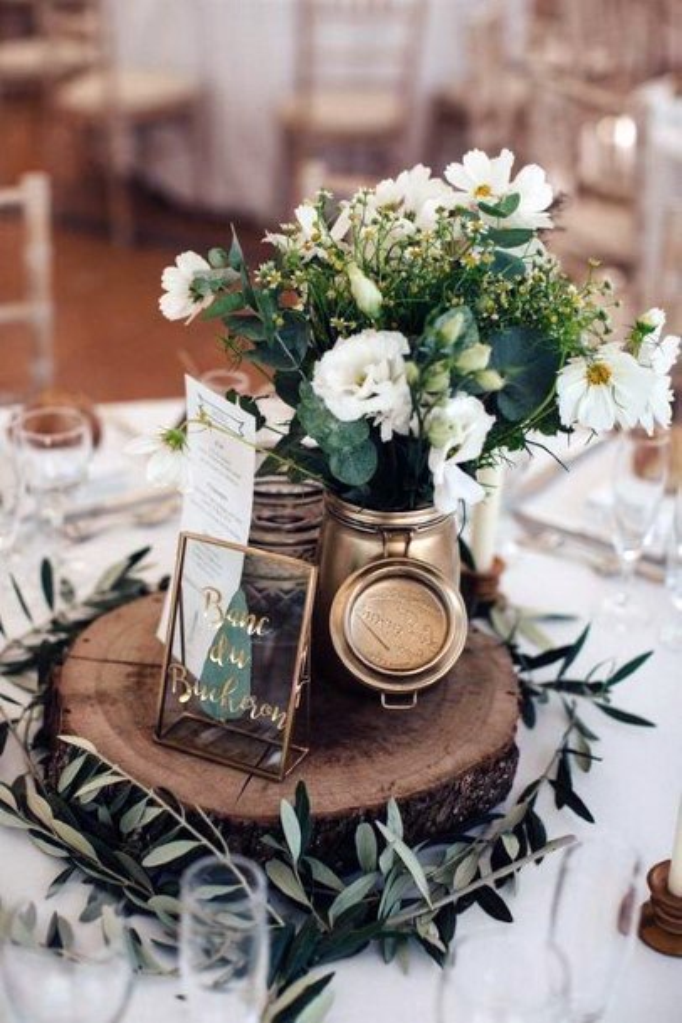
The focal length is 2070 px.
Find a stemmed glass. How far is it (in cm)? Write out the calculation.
Location: (635, 511)
Endpoints: (622, 625), (644, 434)
Apparent size = √((644 - 622)² + (625 - 434)²) = 192 px
True size ≈ 15.2 cm
Distance from the camera = focal length · true size / apparent size = 2070 · 15.2 / 192 = 163.9 cm
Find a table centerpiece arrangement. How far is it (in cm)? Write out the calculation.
Location: (417, 382)
Endpoints: (346, 679), (477, 150)
Apparent size = √((477 - 346)² + (679 - 150)²) = 545 px
True size ≈ 34.6 cm
Distance from the camera = focal length · true size / apparent size = 2070 · 34.6 / 545 = 131.4 cm
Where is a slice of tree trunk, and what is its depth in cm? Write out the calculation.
Location: (343, 739)
Endpoints: (51, 709), (514, 766)
Apparent size = √((514 - 51)² + (766 - 709)²) = 466 px
True size ≈ 30.8 cm
Distance from the camera = focal length · true size / apparent size = 2070 · 30.8 / 466 = 136.8 cm
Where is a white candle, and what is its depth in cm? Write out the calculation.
Location: (487, 518)
Endpoints: (481, 570), (494, 466)
Apparent size = √((494 - 481)² + (570 - 466)²) = 105 px
True size ≈ 8.0 cm
Distance from the camera = focal length · true size / apparent size = 2070 · 8.0 / 105 = 157.7 cm
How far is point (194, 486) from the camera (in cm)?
138.6
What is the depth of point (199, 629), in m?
1.377
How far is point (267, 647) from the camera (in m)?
1.345
